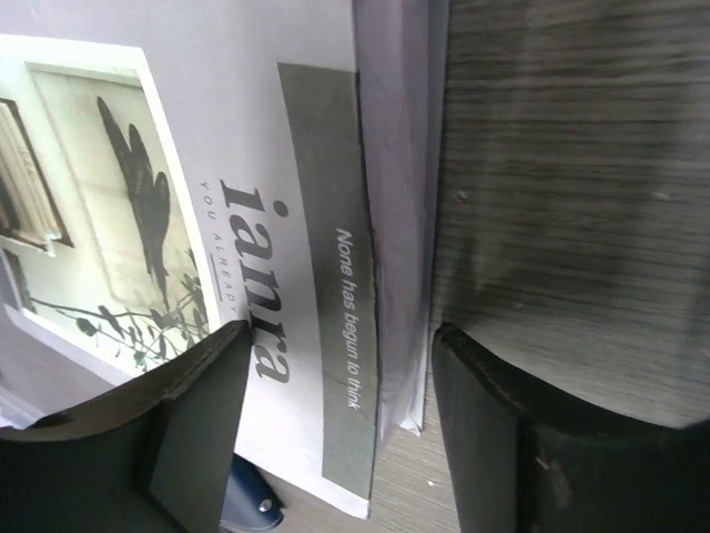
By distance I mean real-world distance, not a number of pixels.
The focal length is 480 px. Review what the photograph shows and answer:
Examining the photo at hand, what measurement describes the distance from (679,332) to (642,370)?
15 mm

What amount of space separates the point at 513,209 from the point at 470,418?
0.054 metres

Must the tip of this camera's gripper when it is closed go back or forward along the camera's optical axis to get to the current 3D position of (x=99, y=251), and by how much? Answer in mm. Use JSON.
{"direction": "forward", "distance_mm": 26}

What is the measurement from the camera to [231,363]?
120mm

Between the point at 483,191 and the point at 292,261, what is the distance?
5.2 cm

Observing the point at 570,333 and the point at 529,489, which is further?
the point at 570,333

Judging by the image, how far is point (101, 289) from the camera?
0.187 meters

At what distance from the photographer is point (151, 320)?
17.7 centimetres

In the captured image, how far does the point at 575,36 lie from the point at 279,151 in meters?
0.066

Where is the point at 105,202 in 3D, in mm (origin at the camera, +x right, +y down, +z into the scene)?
(-83, -21, 158)

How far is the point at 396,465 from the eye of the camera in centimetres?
20.5

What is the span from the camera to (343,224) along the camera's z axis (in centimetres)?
10.9

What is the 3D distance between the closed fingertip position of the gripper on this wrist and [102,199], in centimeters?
9.0

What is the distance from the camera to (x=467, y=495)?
0.103 m

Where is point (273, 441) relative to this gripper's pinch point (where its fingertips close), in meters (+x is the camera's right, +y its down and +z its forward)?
(-0.024, 0.043, 0.021)

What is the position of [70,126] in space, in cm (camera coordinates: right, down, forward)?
(-9.0, -4.4, 14.9)

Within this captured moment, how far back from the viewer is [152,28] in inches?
4.43

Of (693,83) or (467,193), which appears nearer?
(693,83)

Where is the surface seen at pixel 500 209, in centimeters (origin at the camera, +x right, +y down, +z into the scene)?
(3.7, -1.5, 12.4)

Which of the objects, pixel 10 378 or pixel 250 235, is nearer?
pixel 250 235

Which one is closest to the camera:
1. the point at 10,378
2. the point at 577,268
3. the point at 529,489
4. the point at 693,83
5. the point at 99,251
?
the point at 529,489

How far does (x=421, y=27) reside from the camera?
0.099 m

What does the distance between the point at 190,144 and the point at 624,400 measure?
0.136m

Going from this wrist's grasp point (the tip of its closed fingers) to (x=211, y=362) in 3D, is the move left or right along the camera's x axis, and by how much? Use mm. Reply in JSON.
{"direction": "left", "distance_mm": 27}

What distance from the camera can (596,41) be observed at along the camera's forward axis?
96 millimetres

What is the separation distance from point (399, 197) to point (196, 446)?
0.068m

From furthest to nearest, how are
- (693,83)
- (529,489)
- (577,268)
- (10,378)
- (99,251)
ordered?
(10,378) → (99,251) → (577,268) → (693,83) → (529,489)
